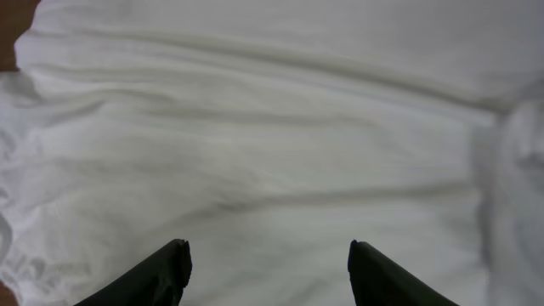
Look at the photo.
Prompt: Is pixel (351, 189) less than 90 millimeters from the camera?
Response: No

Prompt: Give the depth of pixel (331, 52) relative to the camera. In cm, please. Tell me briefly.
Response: The z-distance from the camera to pixel (331, 52) is 20.4 centimeters.

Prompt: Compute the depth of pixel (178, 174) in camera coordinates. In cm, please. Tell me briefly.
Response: Along the camera's viewing axis, pixel (178, 174) is 26.0 centimeters out.

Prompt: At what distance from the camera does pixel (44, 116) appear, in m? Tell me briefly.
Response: Seen from the camera, pixel (44, 116) lies at a depth of 0.317 meters.

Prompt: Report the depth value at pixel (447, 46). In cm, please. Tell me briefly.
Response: Pixel (447, 46) lies at roughly 17.9 centimeters from the camera.

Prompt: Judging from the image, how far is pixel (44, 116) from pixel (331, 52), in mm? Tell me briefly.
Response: Pixel (44, 116) and pixel (331, 52) sit about 329 millimeters from each other.

